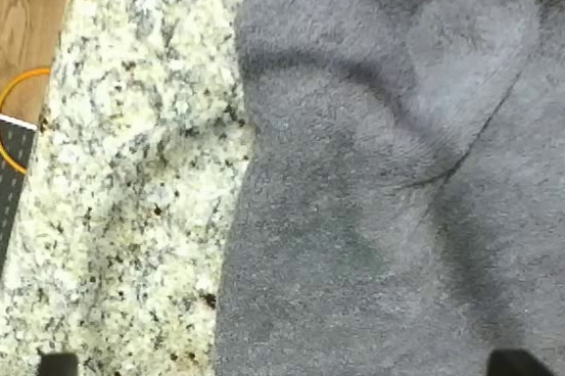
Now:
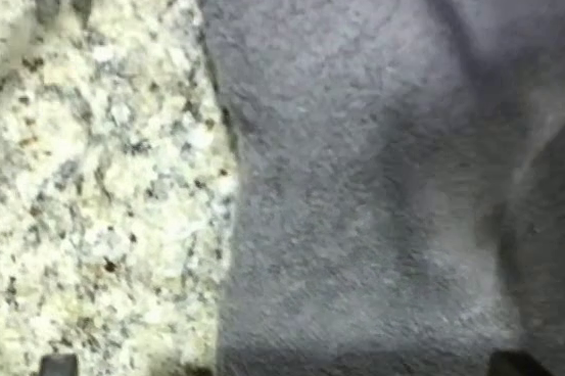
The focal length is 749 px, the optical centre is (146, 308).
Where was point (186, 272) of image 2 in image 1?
[208, 222]
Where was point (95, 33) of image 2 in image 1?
[173, 50]
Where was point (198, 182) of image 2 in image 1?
[228, 162]
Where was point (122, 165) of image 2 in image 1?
[177, 142]
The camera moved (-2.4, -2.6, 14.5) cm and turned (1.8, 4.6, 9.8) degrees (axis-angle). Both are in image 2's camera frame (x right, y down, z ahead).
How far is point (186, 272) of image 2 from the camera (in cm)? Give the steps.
Same point in image 1: (208, 222)
Lens distortion: small
With the camera's turn undone = (208, 222) rotated by (-1.8, -4.6, -9.8) degrees = (134, 242)
Parallax in x = 134 - 186 = -52 px
Pixels from centre = 134 - 146 = -12 px
Depth = (focal length · move right - pixels from centre · move ahead) / parallax = (749 · (-2.4) - (-12) · 14.5) / (-52) = (-1797.6 - (-174)) / (-52) = -1623.6 / (-52) = 31.2 cm
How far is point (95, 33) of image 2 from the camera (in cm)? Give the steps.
Same point in image 1: (173, 50)
Lens distortion: small
With the camera's turn undone = (173, 50) rotated by (-1.8, -4.6, -9.8) degrees = (71, 80)
Parallax in y = 80 - 33 = 47 px
Pixels from centre = 80 - 308 = -228 px
Depth = (focal length · move down - pixels from centre · move ahead) / parallax = (749 · (-2.6) - (-228) · 14.5) / 47 = (-1947.4 - (-3306)) / 47 = 1358.6 / 47 = 28.9 cm
